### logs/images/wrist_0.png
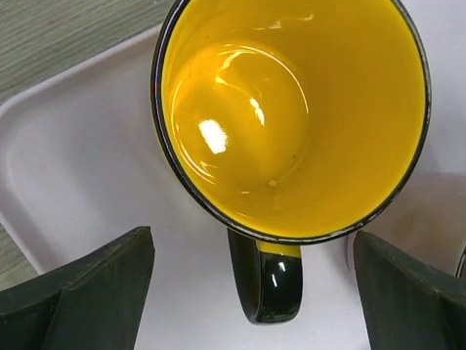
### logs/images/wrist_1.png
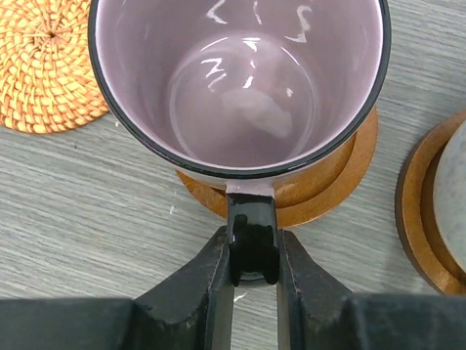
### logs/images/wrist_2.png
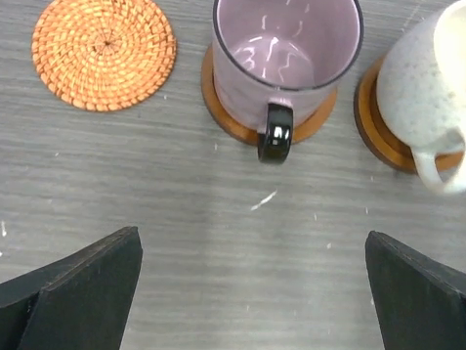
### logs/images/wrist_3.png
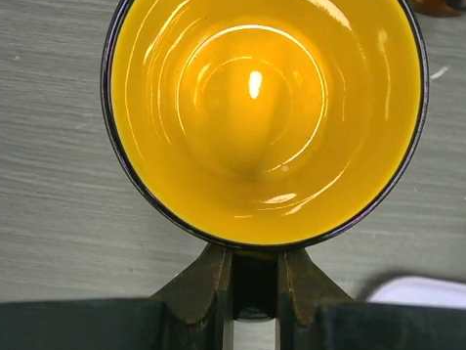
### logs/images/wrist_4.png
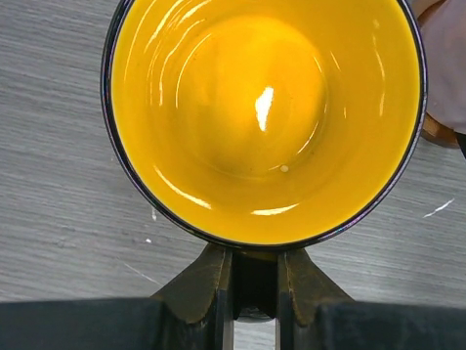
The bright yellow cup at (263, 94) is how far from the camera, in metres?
Approximately 0.132 m.

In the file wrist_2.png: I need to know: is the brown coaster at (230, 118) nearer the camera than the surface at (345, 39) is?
No.

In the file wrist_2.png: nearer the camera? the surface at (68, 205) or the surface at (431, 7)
The surface at (68, 205).

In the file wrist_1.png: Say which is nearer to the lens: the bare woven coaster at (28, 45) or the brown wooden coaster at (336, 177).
The brown wooden coaster.

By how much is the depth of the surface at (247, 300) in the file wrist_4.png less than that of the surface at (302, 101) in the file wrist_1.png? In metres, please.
0.052 m.

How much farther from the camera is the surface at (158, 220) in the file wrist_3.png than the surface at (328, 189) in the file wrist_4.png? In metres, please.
0.135 m.

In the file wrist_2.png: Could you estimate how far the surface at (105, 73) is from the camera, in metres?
Approximately 0.301 m.

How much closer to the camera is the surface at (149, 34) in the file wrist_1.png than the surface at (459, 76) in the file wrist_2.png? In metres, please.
0.127 m.

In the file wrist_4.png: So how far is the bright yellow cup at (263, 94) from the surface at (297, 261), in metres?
Approximately 0.059 m.

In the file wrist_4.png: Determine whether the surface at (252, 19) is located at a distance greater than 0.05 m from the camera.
Yes.

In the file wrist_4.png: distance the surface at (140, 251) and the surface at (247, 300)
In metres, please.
Approximately 0.131 m.

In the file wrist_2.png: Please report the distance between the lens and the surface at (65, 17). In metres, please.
Approximately 0.309 m.

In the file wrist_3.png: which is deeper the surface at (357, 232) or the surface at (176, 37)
The surface at (357, 232).

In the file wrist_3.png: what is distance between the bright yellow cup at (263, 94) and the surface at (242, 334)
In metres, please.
Approximately 0.173 m.

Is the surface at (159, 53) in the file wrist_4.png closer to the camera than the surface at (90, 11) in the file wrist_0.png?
Yes.

